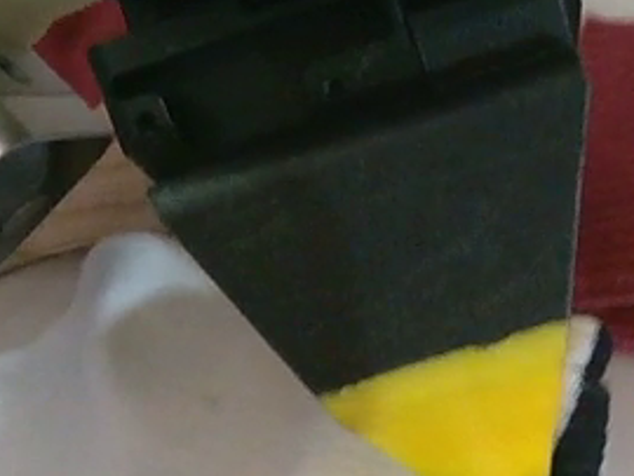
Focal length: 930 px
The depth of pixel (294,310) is 4.7 in.
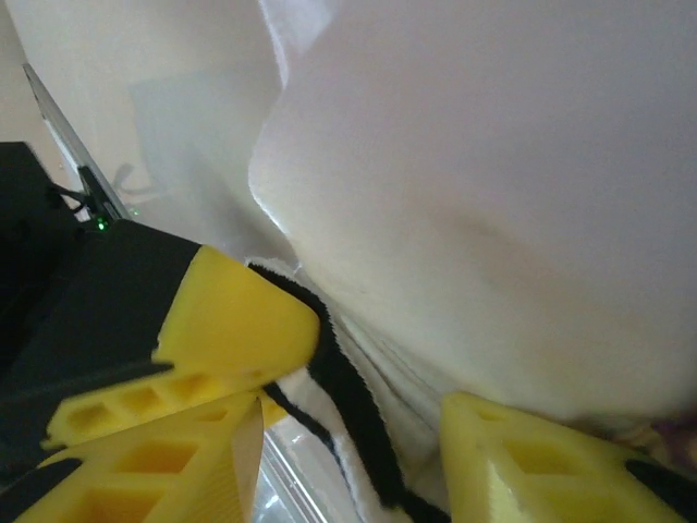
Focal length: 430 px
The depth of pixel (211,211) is 7.8 in.
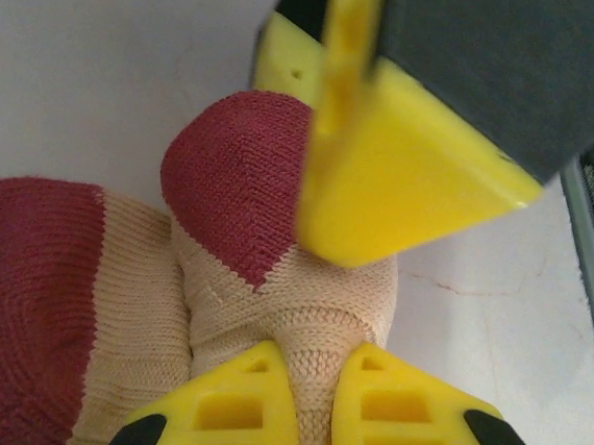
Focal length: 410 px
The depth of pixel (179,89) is 6.1 in.
